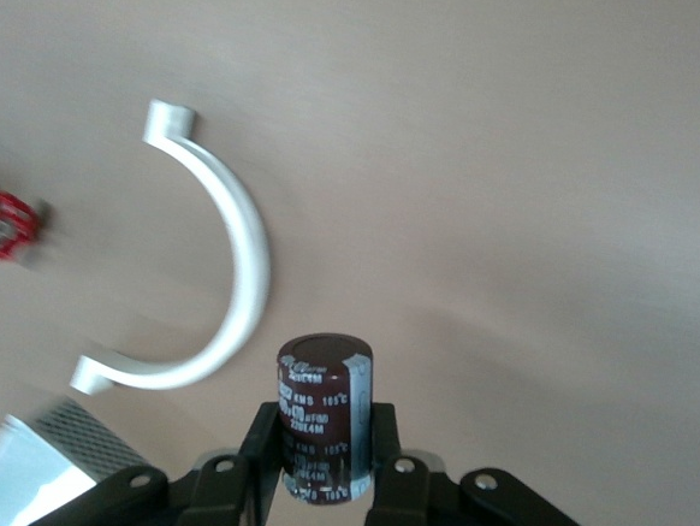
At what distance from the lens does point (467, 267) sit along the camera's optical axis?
0.884 feet

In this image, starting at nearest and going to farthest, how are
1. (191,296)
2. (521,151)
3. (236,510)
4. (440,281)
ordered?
(236,510) < (521,151) < (440,281) < (191,296)

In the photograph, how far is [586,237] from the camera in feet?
0.836

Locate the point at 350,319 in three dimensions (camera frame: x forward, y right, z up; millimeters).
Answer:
(288, 0, -35)

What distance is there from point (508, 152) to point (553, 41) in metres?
0.059

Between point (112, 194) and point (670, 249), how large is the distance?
1.095 ft

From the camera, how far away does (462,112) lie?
25.5 cm

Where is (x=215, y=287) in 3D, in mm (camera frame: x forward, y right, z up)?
(301, -86, -16)

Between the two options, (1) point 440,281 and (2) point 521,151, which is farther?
(1) point 440,281

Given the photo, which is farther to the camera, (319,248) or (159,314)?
(159,314)

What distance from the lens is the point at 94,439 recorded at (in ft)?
1.068

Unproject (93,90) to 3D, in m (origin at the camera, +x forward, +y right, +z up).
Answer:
(0.292, -0.161, 0.108)

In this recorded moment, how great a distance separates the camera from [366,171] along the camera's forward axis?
10.63 inches

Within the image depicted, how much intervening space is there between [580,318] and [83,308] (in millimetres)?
322

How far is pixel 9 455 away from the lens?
12.22 inches

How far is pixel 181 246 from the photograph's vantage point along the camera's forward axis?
0.300m

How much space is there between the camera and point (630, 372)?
0.864 ft

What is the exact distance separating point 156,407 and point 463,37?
0.306m

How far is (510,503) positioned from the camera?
10.0 centimetres

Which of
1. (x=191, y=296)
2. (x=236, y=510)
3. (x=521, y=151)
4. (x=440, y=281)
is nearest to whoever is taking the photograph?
(x=236, y=510)

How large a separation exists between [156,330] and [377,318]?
15.1 cm

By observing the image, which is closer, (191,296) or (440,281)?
(440,281)

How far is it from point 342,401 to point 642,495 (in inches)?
9.74
